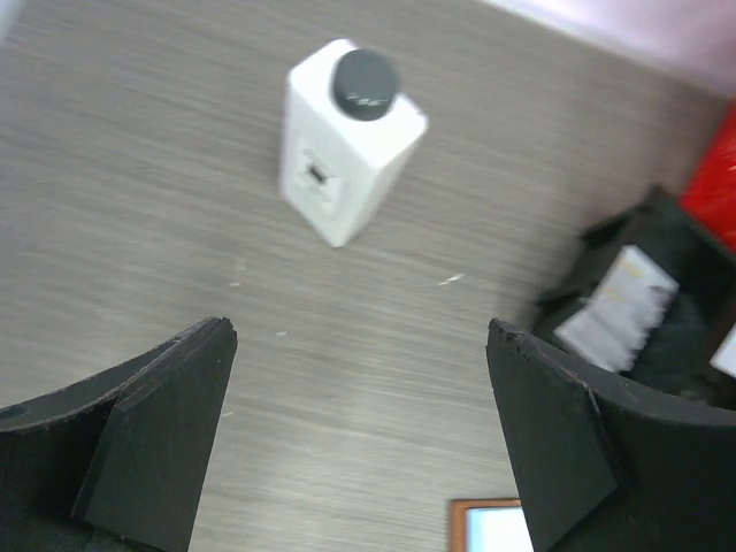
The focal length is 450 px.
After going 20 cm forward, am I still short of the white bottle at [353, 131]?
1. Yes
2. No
2
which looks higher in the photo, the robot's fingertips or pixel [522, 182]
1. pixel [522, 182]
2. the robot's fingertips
1
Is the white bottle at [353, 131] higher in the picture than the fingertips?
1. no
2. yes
2
